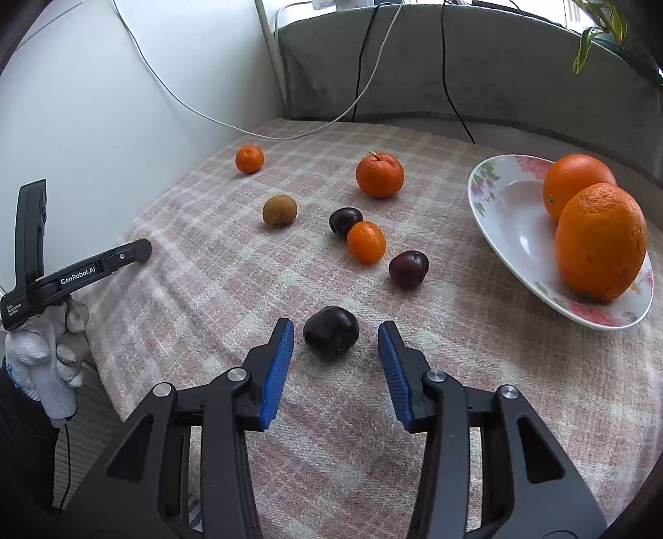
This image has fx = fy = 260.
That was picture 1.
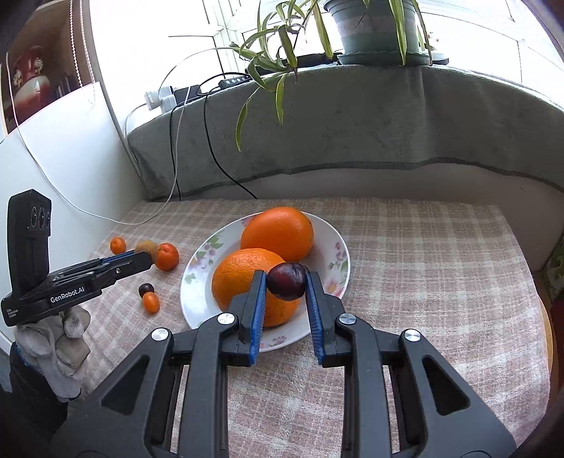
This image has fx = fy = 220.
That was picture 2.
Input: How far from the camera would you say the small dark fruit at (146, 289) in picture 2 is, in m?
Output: Its depth is about 0.241 m.
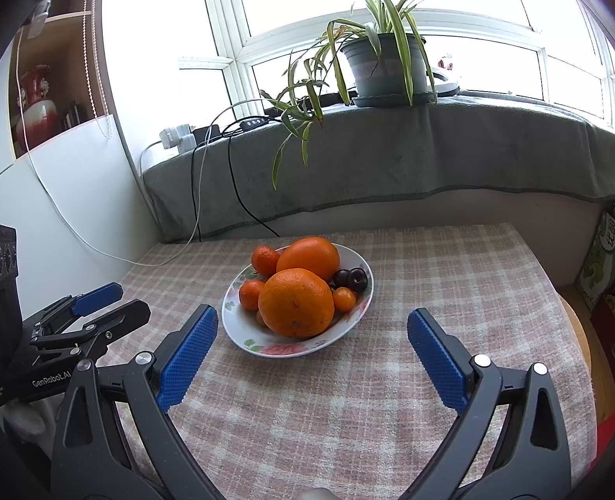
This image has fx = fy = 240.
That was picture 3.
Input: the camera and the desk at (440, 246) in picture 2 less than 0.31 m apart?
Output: Yes
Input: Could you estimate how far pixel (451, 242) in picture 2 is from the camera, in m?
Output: The camera is 0.205 m from pixel (451, 242) in picture 2.
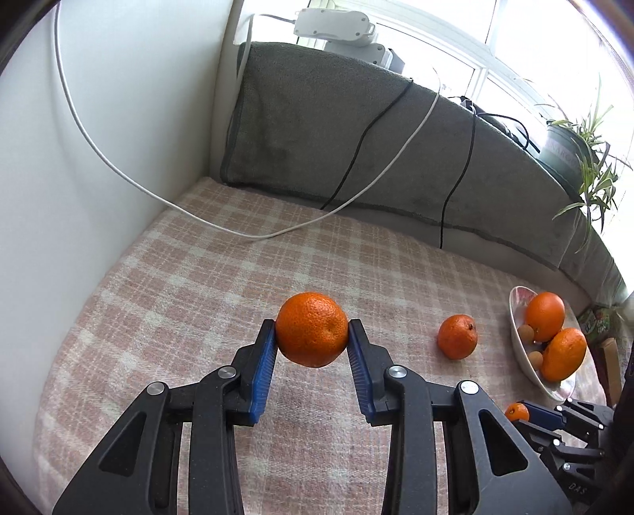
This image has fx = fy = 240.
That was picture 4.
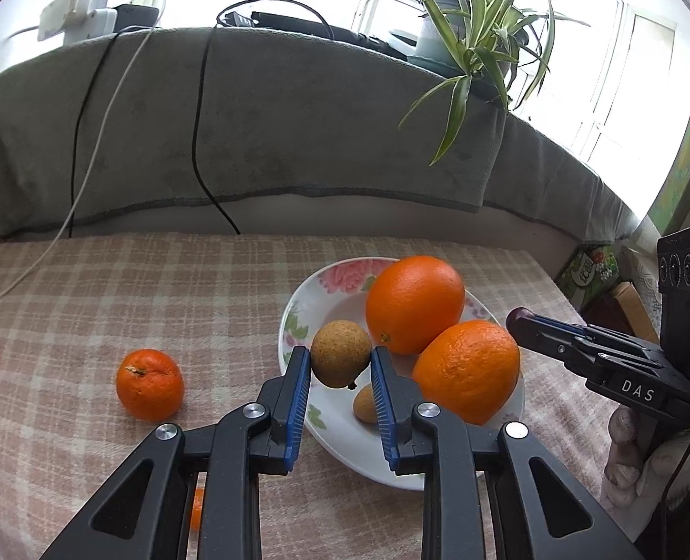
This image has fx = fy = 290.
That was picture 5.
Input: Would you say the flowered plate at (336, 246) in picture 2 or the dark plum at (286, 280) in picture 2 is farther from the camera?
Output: the flowered plate
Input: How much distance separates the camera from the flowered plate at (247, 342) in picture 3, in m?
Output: About 0.227 m from the camera.
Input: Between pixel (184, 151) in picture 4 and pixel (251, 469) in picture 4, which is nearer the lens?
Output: Pretty sure it's pixel (251, 469) in picture 4.
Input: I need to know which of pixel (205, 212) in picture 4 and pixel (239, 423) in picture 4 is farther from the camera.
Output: The more distant is pixel (205, 212) in picture 4.
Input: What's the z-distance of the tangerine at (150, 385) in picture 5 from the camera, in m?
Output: The depth is 0.120 m.
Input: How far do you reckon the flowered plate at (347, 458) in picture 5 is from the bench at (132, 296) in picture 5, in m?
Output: Close to 0.191 m.
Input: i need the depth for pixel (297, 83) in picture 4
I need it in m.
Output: 0.232 m from the camera.
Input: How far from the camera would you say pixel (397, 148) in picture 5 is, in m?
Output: Estimated at 0.293 m.
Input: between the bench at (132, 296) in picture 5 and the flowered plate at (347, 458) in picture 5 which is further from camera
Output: The bench, I'd say.
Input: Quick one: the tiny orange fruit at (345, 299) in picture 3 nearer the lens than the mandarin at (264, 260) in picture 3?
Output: Yes
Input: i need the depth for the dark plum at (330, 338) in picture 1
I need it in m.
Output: That's 0.114 m.
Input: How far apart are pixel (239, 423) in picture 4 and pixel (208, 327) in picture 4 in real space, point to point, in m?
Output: I get 0.109 m.
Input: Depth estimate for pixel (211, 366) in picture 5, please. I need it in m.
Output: 0.169 m from the camera.
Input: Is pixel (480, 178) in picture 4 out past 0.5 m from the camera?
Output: No
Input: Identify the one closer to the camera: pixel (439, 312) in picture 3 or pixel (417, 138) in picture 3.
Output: Pixel (439, 312) in picture 3, by the look of it.
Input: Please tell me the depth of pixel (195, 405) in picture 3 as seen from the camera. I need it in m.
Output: It's about 0.194 m away.
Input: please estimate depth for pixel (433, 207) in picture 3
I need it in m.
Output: I'd estimate 0.363 m.
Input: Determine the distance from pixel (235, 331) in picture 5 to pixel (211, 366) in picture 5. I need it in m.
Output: 0.033 m
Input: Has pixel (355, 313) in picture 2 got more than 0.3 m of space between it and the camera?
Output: No
